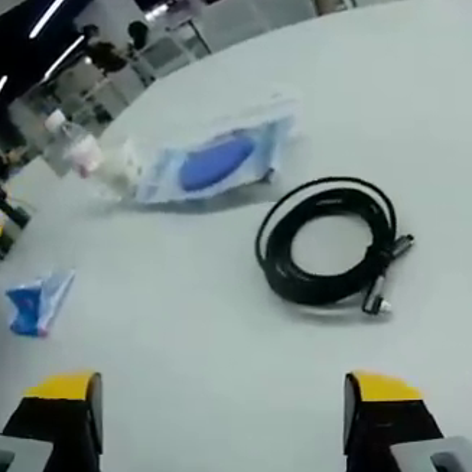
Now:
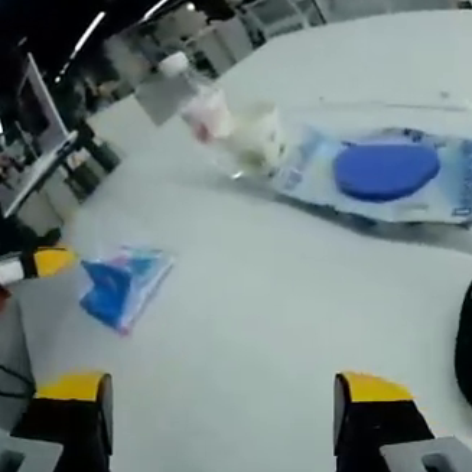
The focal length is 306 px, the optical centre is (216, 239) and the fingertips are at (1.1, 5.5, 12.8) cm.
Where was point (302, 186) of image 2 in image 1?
[157, 194]
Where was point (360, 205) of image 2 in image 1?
[193, 193]
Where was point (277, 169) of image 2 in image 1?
[138, 186]
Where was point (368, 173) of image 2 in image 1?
[201, 170]
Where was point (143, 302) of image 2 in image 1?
[55, 308]
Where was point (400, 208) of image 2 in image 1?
[220, 185]
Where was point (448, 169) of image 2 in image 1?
[259, 147]
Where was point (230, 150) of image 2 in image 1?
[104, 180]
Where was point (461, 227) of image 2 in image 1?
[262, 183]
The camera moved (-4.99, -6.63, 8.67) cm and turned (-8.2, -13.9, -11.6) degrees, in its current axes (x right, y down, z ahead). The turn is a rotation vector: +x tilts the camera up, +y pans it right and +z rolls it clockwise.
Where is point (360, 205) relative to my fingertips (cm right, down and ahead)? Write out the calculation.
Same point in image 1: (193, 193)
Lens distortion: too large to triangulate
Depth ≈ 23.8 cm
Right of the camera ≈ 12.1 cm
Down from the camera ≈ -2.9 cm
Offset = (right, down, depth) − fingertips = (12.1, -2.9, 23.8) − (1.1, 5.5, 12.8) = (11.0, -8.4, 11.0) cm
Between the fingers? no
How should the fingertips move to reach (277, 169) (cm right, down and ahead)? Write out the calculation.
Same point in image 1: (138, 186)
Lens distortion: too large to triangulate
Depth ≈ 32.4 cm
Right of the camera ≈ 6.7 cm
Down from the camera ≈ -7.6 cm
Offset = (right, down, depth) − fingertips = (6.7, -7.6, 32.4) − (1.1, 5.5, 12.8) = (5.6, -13.1, 19.6) cm
Between the fingers? no
